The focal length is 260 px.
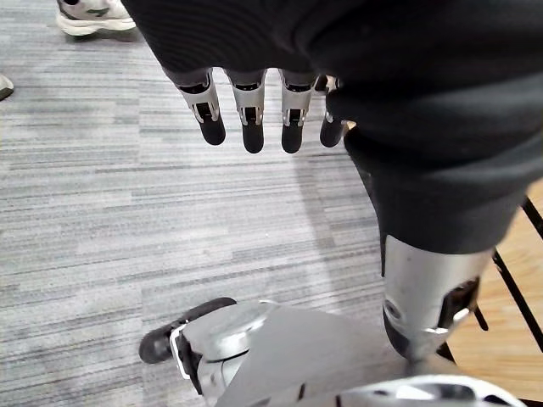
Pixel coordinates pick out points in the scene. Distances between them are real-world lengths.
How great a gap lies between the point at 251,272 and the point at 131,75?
63.5 centimetres

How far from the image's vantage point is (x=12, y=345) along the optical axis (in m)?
0.448

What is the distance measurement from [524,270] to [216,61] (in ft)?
1.472

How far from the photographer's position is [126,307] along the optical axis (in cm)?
50.8

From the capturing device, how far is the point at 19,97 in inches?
24.44

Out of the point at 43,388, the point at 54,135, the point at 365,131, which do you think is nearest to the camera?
the point at 365,131

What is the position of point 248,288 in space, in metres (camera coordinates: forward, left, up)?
(0.557, 0.068, -0.169)

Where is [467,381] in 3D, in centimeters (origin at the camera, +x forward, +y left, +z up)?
(7.2, -5.3, -4.8)

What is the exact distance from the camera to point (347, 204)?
2.310 ft

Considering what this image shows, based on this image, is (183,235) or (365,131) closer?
(365,131)

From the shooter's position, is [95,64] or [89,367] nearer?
[89,367]

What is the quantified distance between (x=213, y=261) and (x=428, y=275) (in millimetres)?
545

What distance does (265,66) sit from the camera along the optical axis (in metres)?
0.085

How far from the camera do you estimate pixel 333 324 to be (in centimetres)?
13.4

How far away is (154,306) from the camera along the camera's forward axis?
0.515 metres

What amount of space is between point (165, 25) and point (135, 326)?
569mm

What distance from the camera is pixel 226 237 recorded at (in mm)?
594

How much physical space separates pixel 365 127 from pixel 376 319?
615 mm

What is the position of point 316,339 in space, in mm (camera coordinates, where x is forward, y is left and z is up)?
(126, -18, -63)

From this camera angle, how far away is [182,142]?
671 mm

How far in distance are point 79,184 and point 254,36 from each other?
674mm

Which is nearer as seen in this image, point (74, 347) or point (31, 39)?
point (74, 347)

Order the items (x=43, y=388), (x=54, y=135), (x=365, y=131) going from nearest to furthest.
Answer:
(x=365, y=131), (x=43, y=388), (x=54, y=135)
